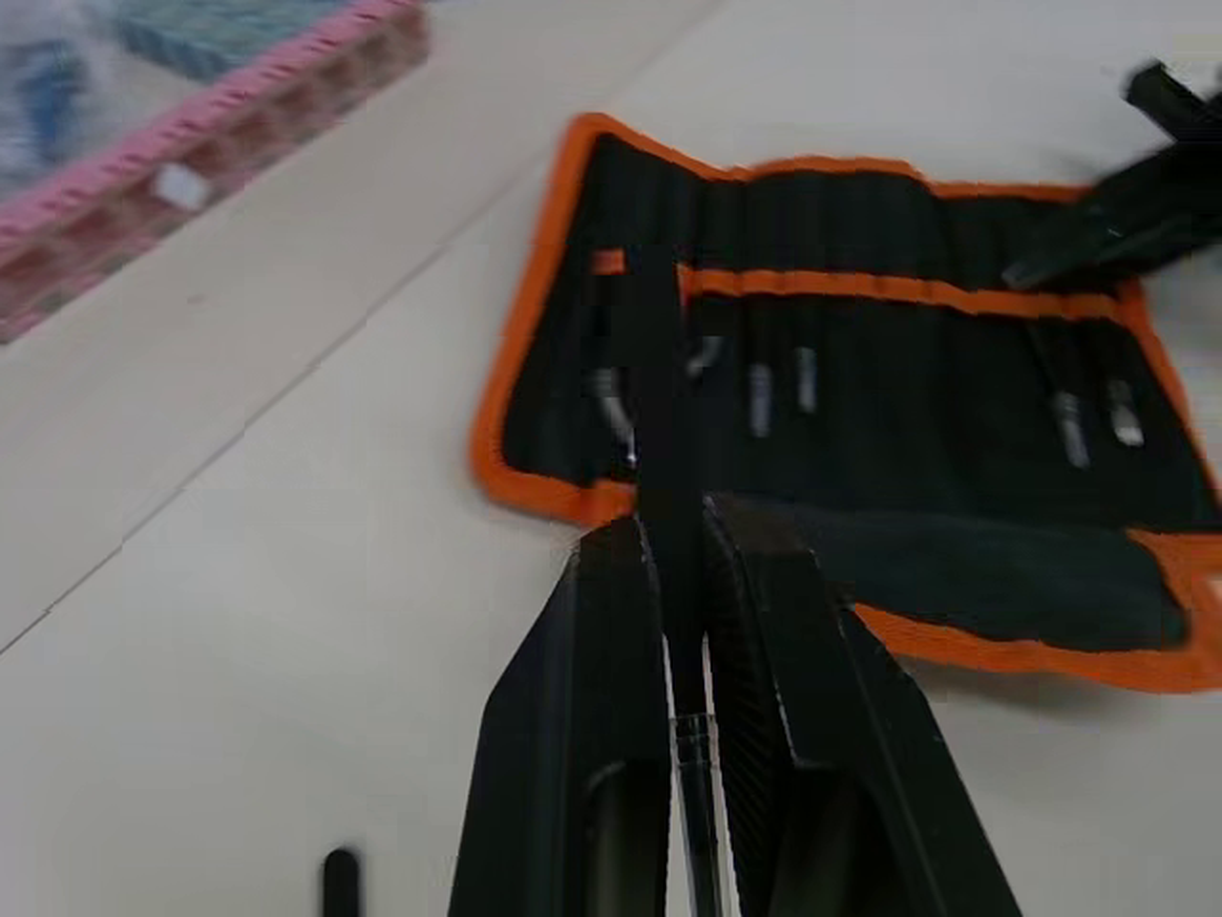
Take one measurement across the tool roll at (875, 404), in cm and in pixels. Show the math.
Physical size ≈ 21.5 cm
Edges: (502, 346), (1202, 456)
Apparent size = √((1202 − 502)² + (456 − 346)²) = 709 px
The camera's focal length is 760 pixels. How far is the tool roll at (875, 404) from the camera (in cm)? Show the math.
Distance = focal length × physical size ÷ apparent size = 760 × 21.5 ÷ 709 = 23.0 cm
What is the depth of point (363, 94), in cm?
35.7
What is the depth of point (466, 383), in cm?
25.4
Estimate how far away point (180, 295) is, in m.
0.29
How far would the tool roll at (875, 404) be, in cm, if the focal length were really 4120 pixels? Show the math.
Distance = focal length × physical size ÷ apparent size = 4120 × 21.5 ÷ 709 = 124.9 cm
